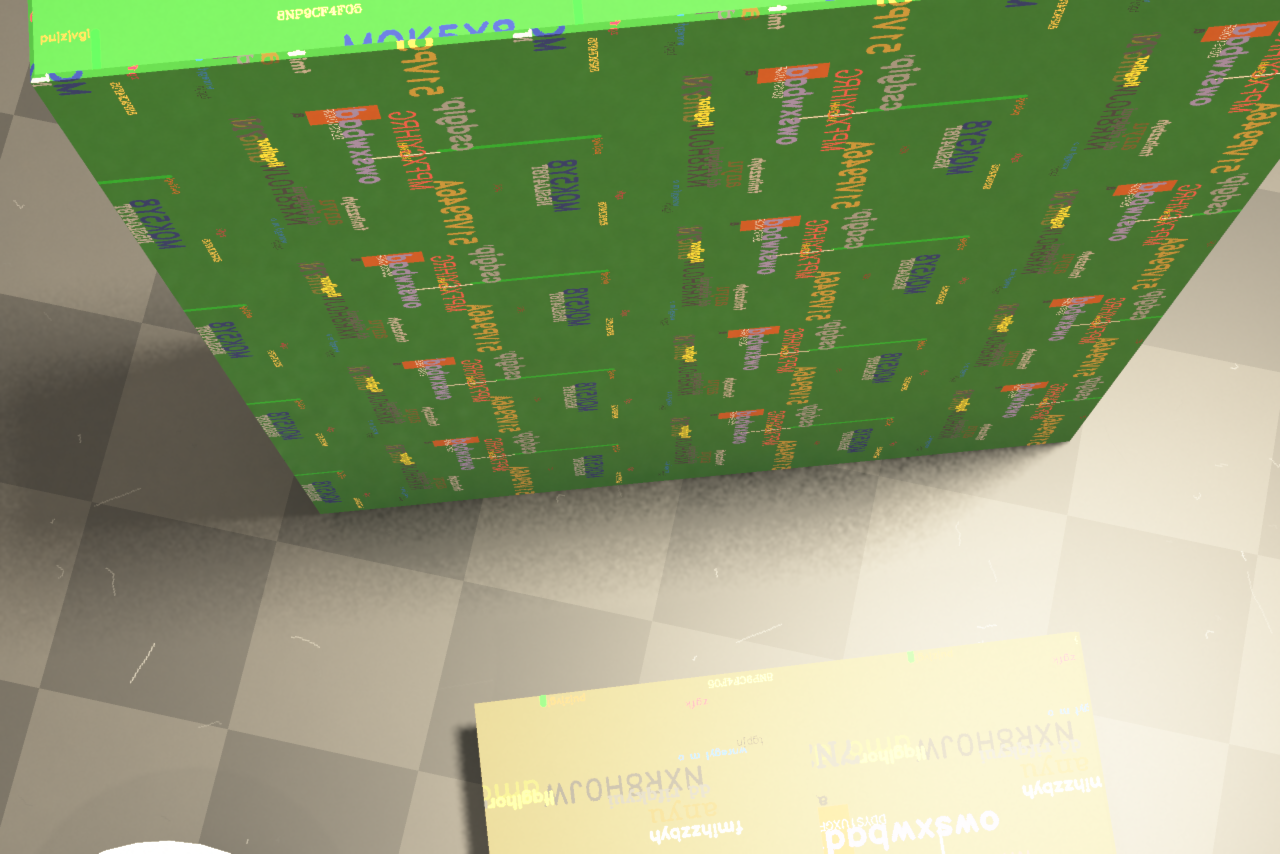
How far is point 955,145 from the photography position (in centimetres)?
36.7

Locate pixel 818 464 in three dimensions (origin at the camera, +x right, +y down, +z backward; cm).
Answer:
(4.6, 1.0, -58.2)

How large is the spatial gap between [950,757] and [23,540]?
0.787ft

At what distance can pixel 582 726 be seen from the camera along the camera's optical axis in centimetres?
54.0

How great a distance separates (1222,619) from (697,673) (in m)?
0.133

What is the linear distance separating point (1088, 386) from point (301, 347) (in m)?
0.193

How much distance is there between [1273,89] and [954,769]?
0.226 m

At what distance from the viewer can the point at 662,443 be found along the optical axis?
54.3 cm

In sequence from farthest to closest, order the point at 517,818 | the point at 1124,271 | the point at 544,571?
1. the point at 544,571
2. the point at 517,818
3. the point at 1124,271

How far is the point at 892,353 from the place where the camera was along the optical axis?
0.486 meters

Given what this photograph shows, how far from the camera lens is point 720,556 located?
0.578 meters

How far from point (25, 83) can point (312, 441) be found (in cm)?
16.7

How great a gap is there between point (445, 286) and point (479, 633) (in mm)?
180

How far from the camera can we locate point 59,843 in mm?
561

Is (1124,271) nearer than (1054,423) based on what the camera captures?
Yes

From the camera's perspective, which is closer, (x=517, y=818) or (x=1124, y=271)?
(x=1124, y=271)

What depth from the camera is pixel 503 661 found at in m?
0.572

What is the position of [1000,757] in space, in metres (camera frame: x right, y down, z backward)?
(0.085, 0.078, -0.538)

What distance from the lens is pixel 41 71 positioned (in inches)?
12.15

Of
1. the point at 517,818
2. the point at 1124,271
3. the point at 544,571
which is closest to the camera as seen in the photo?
the point at 1124,271

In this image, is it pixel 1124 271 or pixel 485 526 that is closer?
pixel 1124 271

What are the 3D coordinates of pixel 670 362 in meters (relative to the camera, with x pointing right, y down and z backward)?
(0.006, -0.014, -0.475)

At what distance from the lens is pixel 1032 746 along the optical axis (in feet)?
1.768
